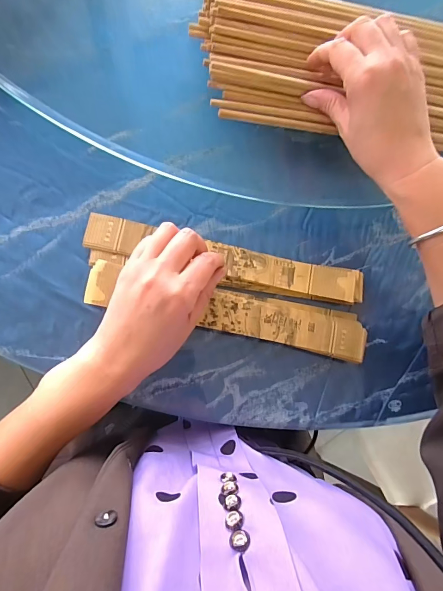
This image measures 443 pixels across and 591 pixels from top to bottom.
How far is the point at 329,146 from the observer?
15.68 inches

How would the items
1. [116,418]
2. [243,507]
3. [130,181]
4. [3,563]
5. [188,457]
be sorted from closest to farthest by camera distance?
[3,563], [243,507], [188,457], [130,181], [116,418]

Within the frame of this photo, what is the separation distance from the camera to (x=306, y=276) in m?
0.367

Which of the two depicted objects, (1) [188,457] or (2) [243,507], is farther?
(1) [188,457]

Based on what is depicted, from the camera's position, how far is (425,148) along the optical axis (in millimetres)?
302

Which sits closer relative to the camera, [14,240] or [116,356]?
[116,356]

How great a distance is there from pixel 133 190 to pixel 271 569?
1.069ft

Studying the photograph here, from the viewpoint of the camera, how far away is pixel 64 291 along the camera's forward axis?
0.335m

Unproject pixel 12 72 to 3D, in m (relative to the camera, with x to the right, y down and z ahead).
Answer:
(-0.186, -0.197, 0.331)

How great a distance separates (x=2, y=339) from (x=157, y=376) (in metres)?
0.141

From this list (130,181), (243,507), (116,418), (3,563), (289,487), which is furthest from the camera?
(116,418)

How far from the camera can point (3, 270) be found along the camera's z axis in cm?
32.7

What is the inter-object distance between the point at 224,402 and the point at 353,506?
0.144m

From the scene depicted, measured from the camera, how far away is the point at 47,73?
343 millimetres

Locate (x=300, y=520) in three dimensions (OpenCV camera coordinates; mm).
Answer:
(50, 144, 226)

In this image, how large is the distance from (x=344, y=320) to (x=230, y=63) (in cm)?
26.3

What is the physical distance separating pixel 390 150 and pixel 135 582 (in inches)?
13.45

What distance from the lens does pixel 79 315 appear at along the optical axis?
0.335 m

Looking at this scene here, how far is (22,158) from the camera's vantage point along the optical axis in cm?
35.1

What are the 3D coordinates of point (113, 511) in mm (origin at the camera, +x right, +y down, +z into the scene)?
(-63, 126, 204)

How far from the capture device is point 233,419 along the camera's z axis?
342 mm

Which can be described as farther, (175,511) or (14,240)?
(14,240)

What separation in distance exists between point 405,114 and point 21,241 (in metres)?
0.342
